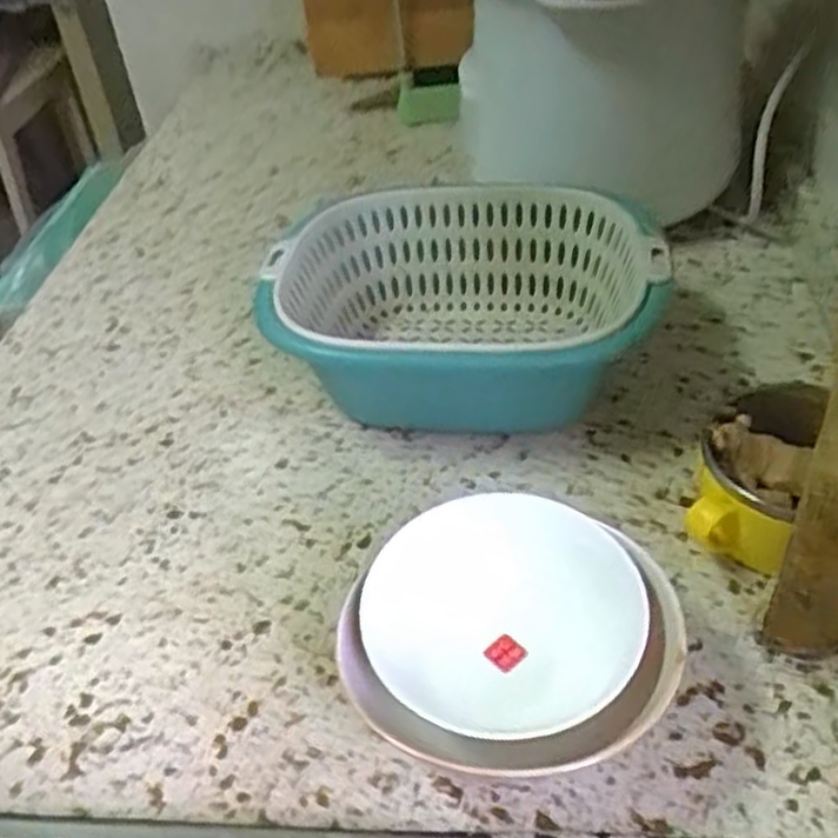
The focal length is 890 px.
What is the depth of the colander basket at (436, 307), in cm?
55.5
